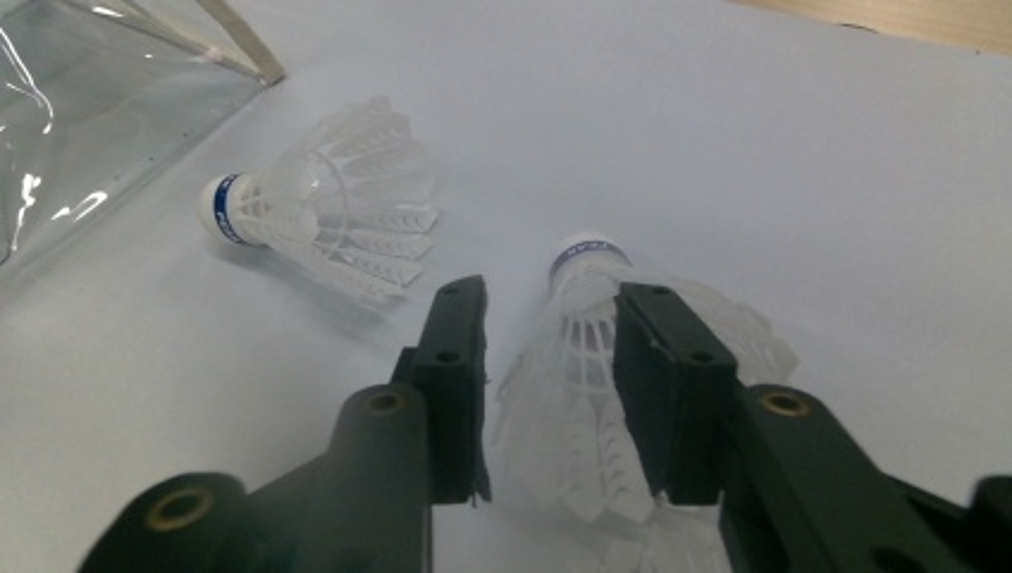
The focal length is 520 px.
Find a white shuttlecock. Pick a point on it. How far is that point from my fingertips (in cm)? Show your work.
Where the fingertips would meet: at (546, 316), depth ≈ 11.2 cm
White shuttlecock: at (335, 208), depth ≈ 19.4 cm
Ahead = object depth - fingertip depth = 19.4 - 11.2 = 8.2 cm
Right of the fingertips ≈ -7.3 cm
Down from the fingertips ≈ -3.5 cm
Straight-line distance = sqrt(ahead^2 + right^2 + down^2) = sqrt(8.2^2 + (-7.3)^2 + (-3.5)^2) = 11.5 cm
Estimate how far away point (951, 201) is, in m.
0.188
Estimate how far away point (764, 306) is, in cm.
16.8
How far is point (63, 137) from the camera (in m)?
0.237
